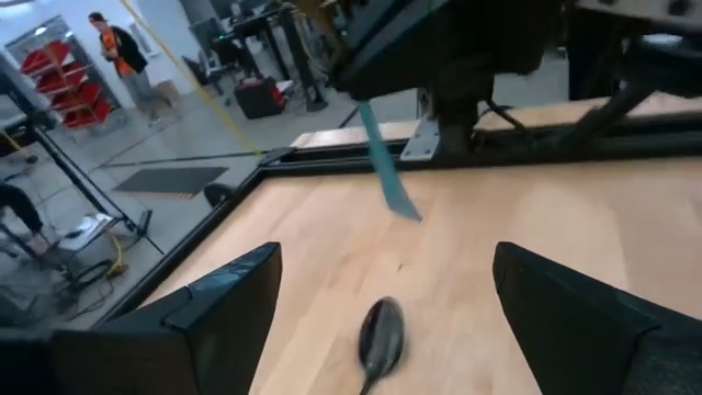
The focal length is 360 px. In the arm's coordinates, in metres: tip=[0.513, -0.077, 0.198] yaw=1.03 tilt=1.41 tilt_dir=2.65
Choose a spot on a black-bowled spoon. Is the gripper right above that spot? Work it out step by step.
Black-bowled spoon: at (380, 336)
Going straight down, the gripper lands: below the image
Error right in the image ≈ -0.037 m
Error up in the image ≈ 0.113 m
Image right, in the arm's axes = (cos(yaw), sin(yaw)) = (cos(1.03), sin(1.03)) = (0.515, 0.857)
Image up, in the arm's axes = (-sin(yaw), cos(yaw)) = (-0.857, 0.515)
Move = error right × image right + error up × image up = -0.037 × (0.515, 0.857) + 0.113 × (-0.857, 0.515) = (-0.116, 0.026) m
Target = tip + move = (0.513, -0.077) + (-0.116, 0.026) = (0.397, -0.051) m
Distance to move = √((-0.116)² + 0.026²) = 0.119 m
Lined up (within 0.02 m)? 0.119 ≥ 0.02, so no
